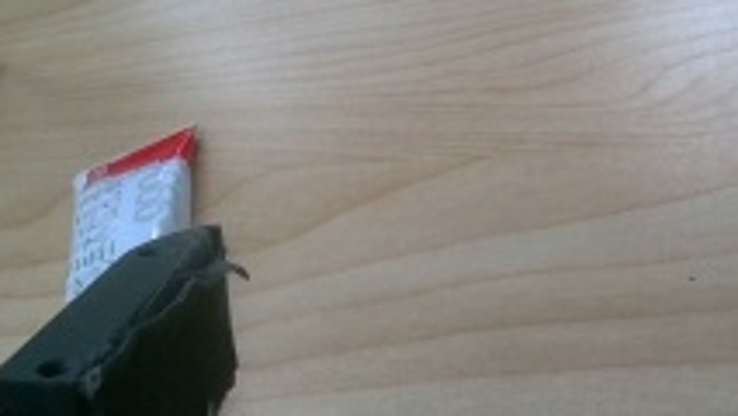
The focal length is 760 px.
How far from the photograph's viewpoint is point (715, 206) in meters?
0.137

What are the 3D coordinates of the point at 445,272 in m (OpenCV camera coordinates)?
(0.015, 0.013, 0.148)

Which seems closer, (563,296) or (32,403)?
(32,403)

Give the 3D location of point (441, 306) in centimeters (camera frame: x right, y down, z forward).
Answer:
(1.4, 1.9, 14.3)

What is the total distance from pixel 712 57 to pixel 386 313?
93 millimetres

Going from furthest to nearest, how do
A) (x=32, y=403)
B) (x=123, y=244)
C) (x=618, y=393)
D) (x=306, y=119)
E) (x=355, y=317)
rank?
(x=306, y=119)
(x=123, y=244)
(x=355, y=317)
(x=618, y=393)
(x=32, y=403)

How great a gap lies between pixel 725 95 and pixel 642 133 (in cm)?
2.0

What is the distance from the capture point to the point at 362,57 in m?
0.205

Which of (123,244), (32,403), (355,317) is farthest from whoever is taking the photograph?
(123,244)

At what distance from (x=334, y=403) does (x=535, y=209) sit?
55mm

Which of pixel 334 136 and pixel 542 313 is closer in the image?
pixel 542 313

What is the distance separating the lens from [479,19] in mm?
200

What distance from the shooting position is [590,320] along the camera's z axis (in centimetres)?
13.0

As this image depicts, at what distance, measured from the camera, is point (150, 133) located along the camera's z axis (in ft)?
0.703

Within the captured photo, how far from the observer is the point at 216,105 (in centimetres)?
21.3

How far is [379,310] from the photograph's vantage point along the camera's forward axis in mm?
148

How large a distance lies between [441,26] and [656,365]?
115 millimetres

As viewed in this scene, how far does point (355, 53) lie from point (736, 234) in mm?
114

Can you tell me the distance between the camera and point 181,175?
187 millimetres

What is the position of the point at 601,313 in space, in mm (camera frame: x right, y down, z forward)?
(42, 19, 130)

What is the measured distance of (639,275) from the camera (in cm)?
13.2

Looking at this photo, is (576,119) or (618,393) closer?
(618,393)
